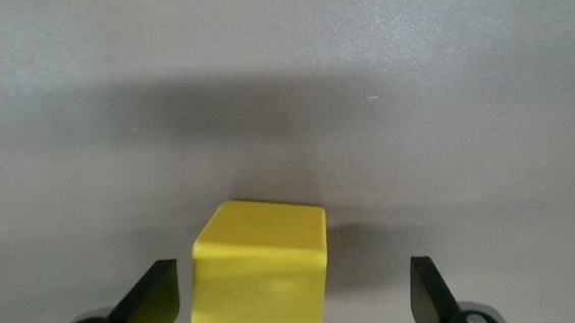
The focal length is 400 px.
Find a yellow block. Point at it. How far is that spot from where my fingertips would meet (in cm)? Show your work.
Where the fingertips would meet: pixel (294, 265), depth ~ 16.4 cm
Yellow block: pixel (260, 252), depth ~ 13.5 cm
Forward = object depth - fingertip depth = 13.5 - 16.4 = -2.9 cm
Right of the fingertips ~ -1.0 cm
Down from the fingertips ~ -1.5 cm
Distance = sqrt(forward**2 + right**2 + down**2) = sqrt((-2.9)**2 + (-1.0)**2 + (-1.5)**2) = 3.4 cm
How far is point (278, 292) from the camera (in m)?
0.136
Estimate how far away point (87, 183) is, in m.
0.179
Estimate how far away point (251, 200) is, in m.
0.180
